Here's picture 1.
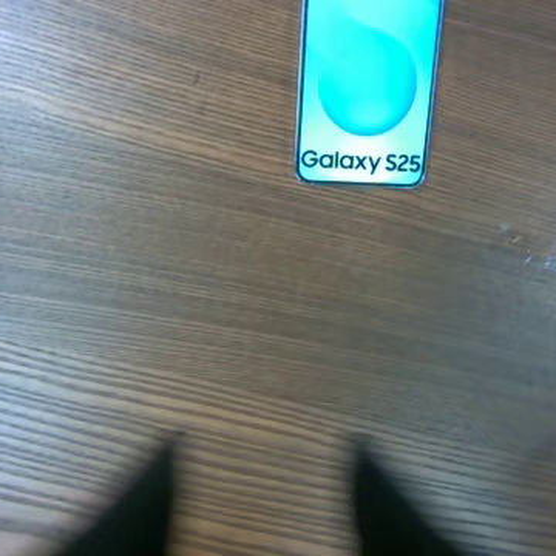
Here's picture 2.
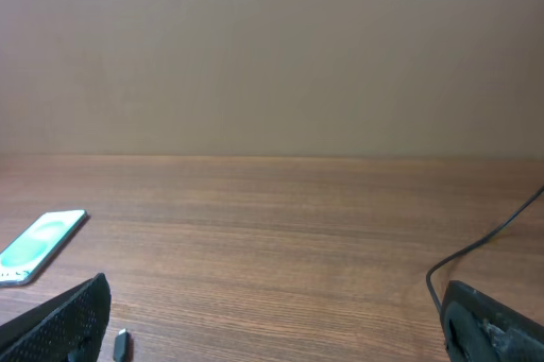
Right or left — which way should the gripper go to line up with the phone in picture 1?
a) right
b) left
a
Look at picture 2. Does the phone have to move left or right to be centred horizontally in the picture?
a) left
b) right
b
